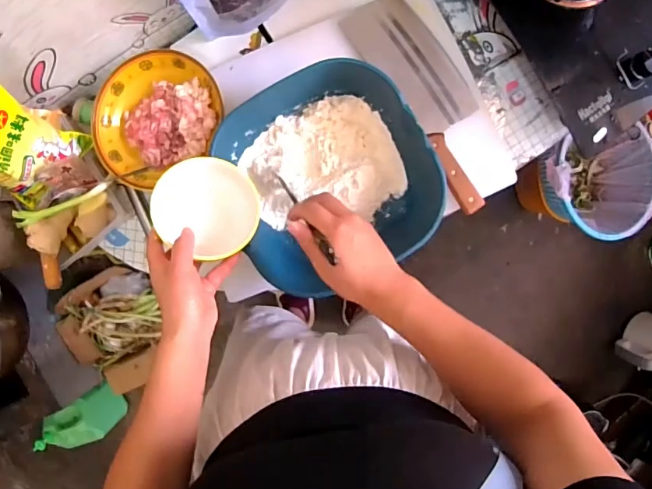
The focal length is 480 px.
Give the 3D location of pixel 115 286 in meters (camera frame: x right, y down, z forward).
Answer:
(-0.545, 0.121, 1.172)

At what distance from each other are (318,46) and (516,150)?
32.4cm

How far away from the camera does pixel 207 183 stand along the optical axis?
0.489 meters

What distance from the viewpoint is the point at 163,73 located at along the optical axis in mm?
595

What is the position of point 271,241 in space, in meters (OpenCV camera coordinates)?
(-0.070, -0.004, 0.613)

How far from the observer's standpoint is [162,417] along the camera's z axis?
38.9cm

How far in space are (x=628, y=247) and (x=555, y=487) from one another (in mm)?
1308

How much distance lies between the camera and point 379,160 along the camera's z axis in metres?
0.633

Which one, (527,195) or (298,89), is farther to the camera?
(527,195)

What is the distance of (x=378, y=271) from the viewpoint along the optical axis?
45.6 centimetres

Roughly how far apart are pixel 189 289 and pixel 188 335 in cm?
4.4

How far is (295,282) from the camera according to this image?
0.600 meters

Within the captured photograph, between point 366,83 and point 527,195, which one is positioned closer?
point 366,83

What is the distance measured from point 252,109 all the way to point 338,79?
0.117 m

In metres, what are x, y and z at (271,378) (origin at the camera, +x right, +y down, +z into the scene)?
(-0.049, 0.129, 0.446)

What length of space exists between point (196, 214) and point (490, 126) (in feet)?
1.400

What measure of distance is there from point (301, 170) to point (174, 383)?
0.325 metres

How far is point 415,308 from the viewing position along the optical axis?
0.430 meters

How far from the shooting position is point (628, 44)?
566 mm

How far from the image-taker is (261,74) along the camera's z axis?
622mm
